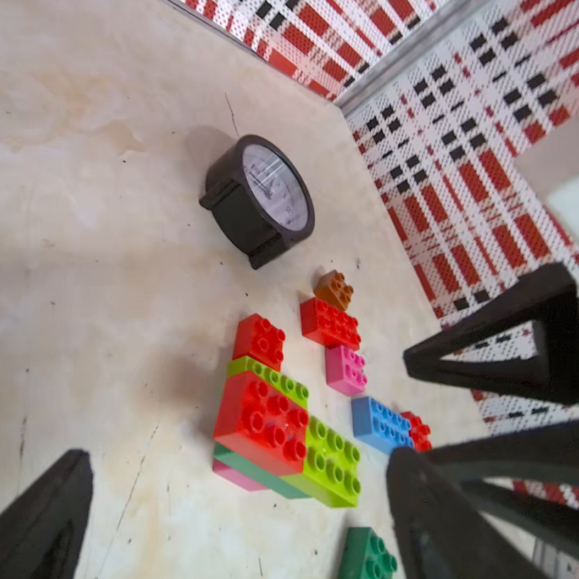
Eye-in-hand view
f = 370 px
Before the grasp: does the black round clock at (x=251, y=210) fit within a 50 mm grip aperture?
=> No
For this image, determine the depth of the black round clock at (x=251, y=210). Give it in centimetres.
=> The black round clock at (x=251, y=210) has a depth from the camera of 30.2 cm.
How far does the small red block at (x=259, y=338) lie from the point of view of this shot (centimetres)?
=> In camera coordinates, the small red block at (x=259, y=338) has a depth of 27.0 cm.
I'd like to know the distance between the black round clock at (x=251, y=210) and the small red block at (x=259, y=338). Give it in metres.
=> The straight-line distance between the black round clock at (x=251, y=210) and the small red block at (x=259, y=338) is 0.096 m.
